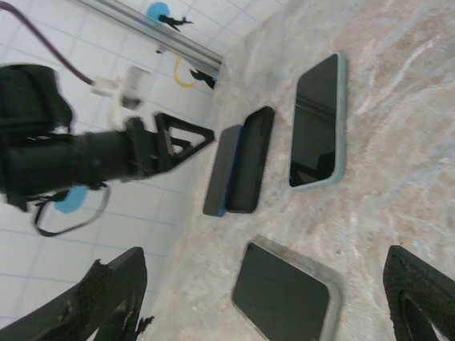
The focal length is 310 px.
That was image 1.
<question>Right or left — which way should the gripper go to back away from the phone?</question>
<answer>left</answer>
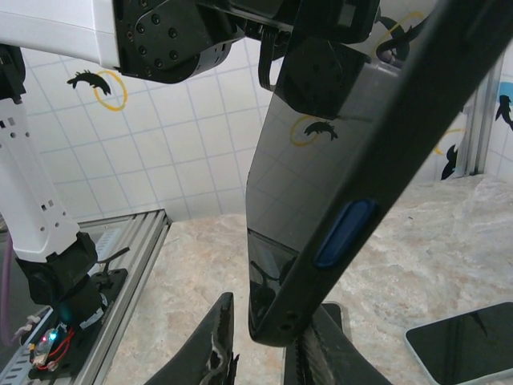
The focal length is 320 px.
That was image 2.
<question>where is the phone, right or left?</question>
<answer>right</answer>
